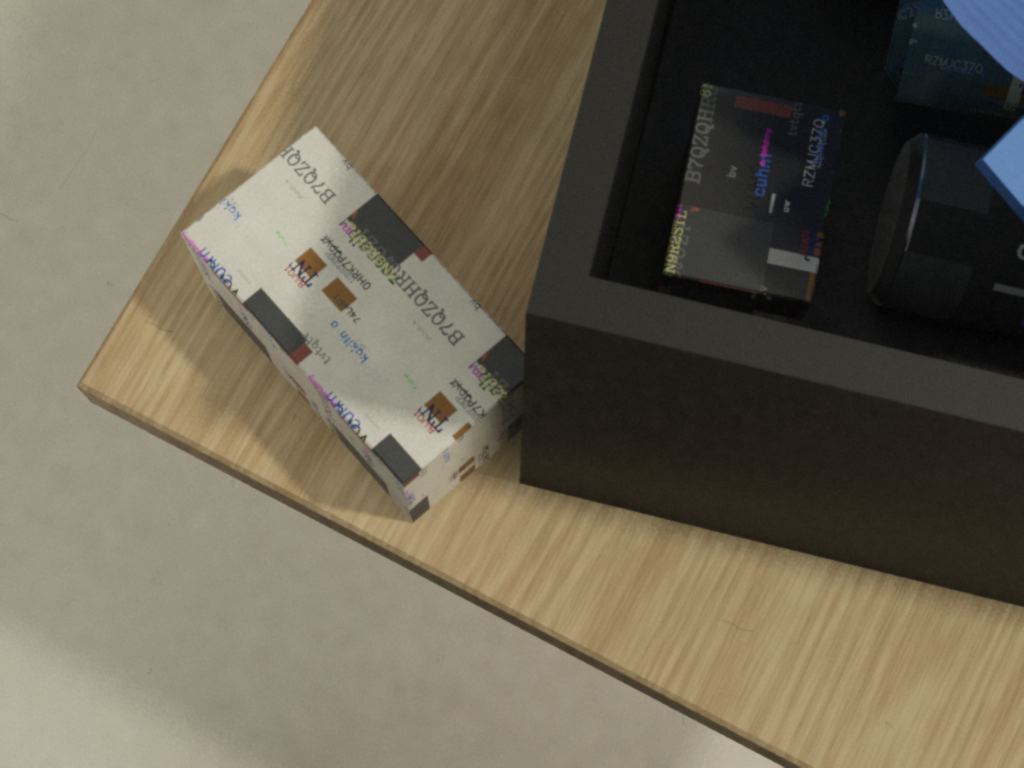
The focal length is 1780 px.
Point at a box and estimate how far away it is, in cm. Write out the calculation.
Pixel: (362, 321)
Opposite edges: (244, 182), (486, 458)
Span in pixels = √((486 - 244)² + (458 - 182)²) = 367 px
True span ≈ 13.5 cm
Distance = focal length × true span / span in pixels = 1780 × 13.5 / 367 = 65.5 cm
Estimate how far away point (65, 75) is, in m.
1.446
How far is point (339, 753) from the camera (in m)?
1.308
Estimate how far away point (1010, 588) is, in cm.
64.1
